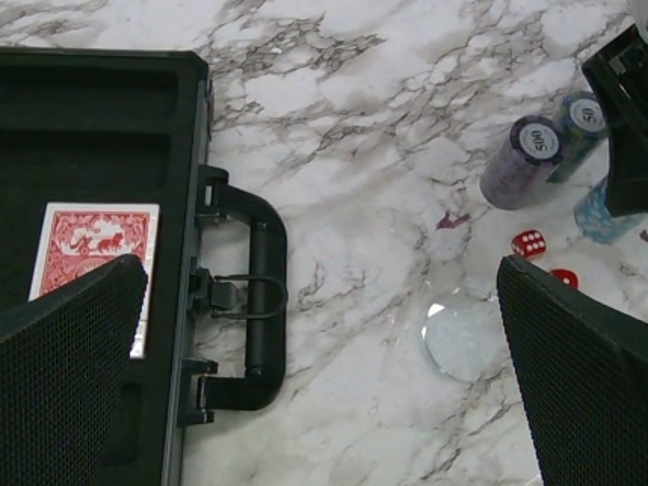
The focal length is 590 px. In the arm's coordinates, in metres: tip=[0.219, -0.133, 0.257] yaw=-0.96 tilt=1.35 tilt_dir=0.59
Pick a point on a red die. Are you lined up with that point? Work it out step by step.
Red die: pixel (527, 243)
Spot straight below the gripper: (300, 405)
Offset right in the image ≈ 0.153 m
Offset up in the image ≈ 0.107 m
Image right, in the arm's axes = (cos(yaw), sin(yaw)) = (cos(-0.96), sin(-0.96)) = (0.574, -0.819)
Image up, in the arm's axes = (-sin(yaw), cos(yaw)) = (0.819, 0.574)
Move = offset right × image right + offset up × image up = 0.153 × (0.574, -0.819) + 0.107 × (0.819, 0.574) = (0.175, -0.064) m
Target = tip + move = (0.219, -0.133) + (0.175, -0.064) = (0.394, -0.197) m
Length of the move = √(0.175² + (-0.064)²) = 0.186 m
Lined up (within 0.02 m)? 0.186 ≥ 0.02, so no
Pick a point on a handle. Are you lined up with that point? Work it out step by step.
Handle: pixel (253, 391)
Spot straight below the gripper: (300, 405)
Offset right in the image ≈ -0.029 m
Offset up in the image ≈ 0.004 m
Image right, in the arm's axes = (cos(yaw), sin(yaw)) = (cos(-0.96), sin(-0.96)) = (0.574, -0.819)
Image up, in the arm's axes = (-sin(yaw), cos(yaw)) = (0.819, 0.574)
Move = offset right × image right + offset up × image up = -0.029 × (0.574, -0.819) + 0.004 × (0.819, 0.574) = (-0.013, 0.026) m
Target = tip + move = (0.219, -0.133) + (-0.013, 0.026) = (0.206, -0.107) m
Length of the move = √((-0.013)² + 0.026²) = 0.029 m
Lined up (within 0.02 m)? 0.029 ≥ 0.02, so no
